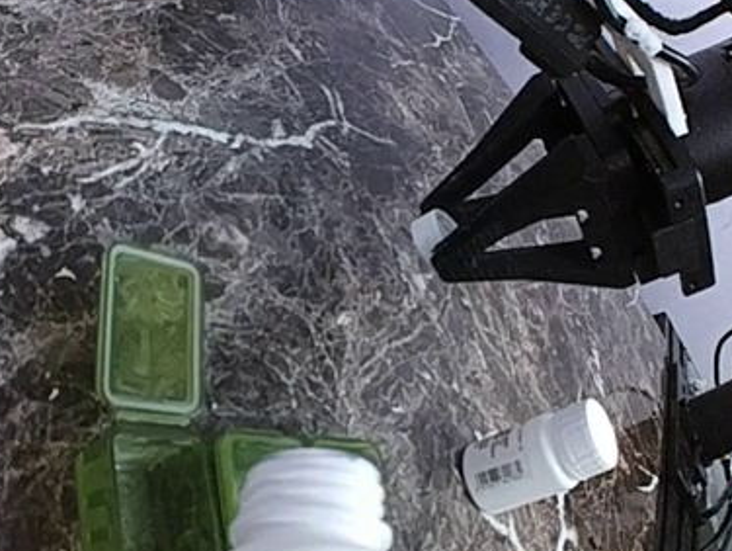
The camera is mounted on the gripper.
Compute the depth of the point at (260, 518) in camera coordinates. Use inches. A rough figure will do. Just the number. 4
What's the camera depth reading for the point at (623, 508) in inches? A rough figure will do. Just the number. 15
The point at (613, 194) is how far from the camera in inches? A rough figure will do. Just the number. 9
